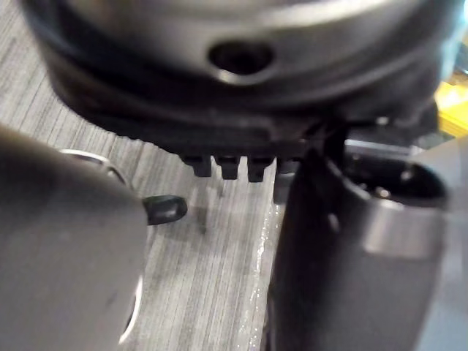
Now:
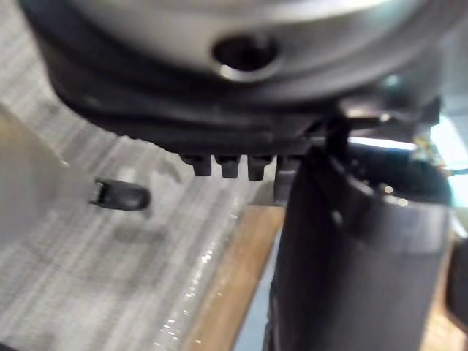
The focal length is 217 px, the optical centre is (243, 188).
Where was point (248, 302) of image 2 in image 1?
hidden
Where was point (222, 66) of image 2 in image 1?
moved
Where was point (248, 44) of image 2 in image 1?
on the gripper
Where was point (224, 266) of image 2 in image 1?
hidden
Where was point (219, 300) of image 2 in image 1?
hidden
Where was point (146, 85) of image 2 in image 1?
on the gripper
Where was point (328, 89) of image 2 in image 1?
moved
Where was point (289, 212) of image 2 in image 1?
on the gripper
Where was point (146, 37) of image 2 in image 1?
moved
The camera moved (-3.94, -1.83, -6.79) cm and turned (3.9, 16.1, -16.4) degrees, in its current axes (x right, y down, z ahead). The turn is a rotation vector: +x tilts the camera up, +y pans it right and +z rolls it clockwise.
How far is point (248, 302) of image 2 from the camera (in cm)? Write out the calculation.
Match in image 1: hidden, so can't triangulate
Depth by eye ≈ 50.7 cm
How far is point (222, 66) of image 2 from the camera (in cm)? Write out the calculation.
Match in image 1: it moved, so can't triangulate
Depth by eye ≈ 4.5 cm
